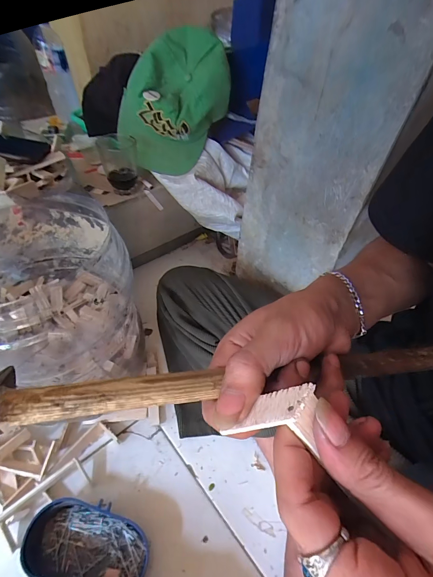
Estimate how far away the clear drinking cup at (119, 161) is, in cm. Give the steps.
Endpoints: (113, 135), (122, 195)
Actual size ≈ 12.1 cm
Size in pixels = sqrt((122 - 113)^2 + (195 - 135)^2) = 61 px
Focal length ≈ 300 px
Depth = focal length * actual size / size in pixels = 300 * 12.1 / 61 = 59.5 cm
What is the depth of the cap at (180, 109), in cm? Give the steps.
Endpoints: (177, 27), (177, 176)
Actual size ≈ 28.7 cm
Size in pixels = 176 - 27 = 149 px
Depth = focal length * actual size / size in pixels = 300 * 28.7 / 149 = 57.8 cm
